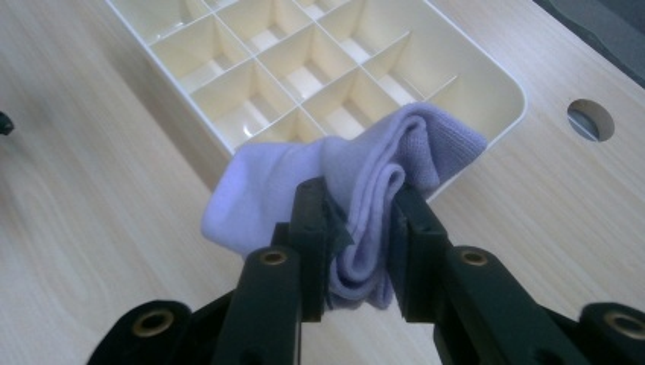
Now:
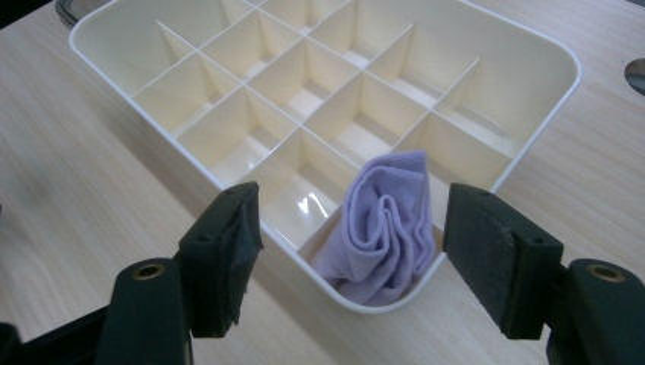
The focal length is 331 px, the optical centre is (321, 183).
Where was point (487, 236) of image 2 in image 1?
on the gripper
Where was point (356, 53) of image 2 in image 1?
[356, 43]
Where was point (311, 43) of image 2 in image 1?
[319, 29]
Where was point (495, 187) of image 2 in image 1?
[445, 185]
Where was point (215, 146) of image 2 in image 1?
[217, 106]
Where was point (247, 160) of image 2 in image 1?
[243, 123]
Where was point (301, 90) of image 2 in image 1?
[301, 67]
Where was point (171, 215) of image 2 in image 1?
[169, 160]
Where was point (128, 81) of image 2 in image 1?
[139, 25]
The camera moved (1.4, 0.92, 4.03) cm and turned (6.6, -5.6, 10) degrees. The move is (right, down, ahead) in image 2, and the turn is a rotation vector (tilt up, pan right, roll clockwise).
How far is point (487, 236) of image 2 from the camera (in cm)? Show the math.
Same point in image 1: it moves with the camera, so can't triangulate
Estimated depth ≈ 8.0 cm
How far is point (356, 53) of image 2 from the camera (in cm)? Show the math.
Same point in image 1: (356, 43)
Lens distortion: small
Without the rotation = (356, 43) rotated by (-6.6, 5.6, -10) degrees = (366, 78)
Parallax in y = 78 - 53 = 25 px
Pixels from centre = 78 - 183 = -105 px
Depth = (focal length · move down - pixels from centre · move ahead) / parallax = (331 · 0.92 - (-105) · 4.03) / 25 = (304.52 - (-423.15)) / 25 = 727.67 / 25 = 29.1 cm
